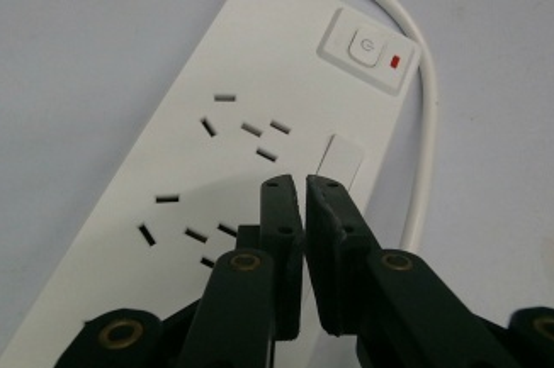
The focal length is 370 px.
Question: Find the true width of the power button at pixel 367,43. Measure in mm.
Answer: 14 mm

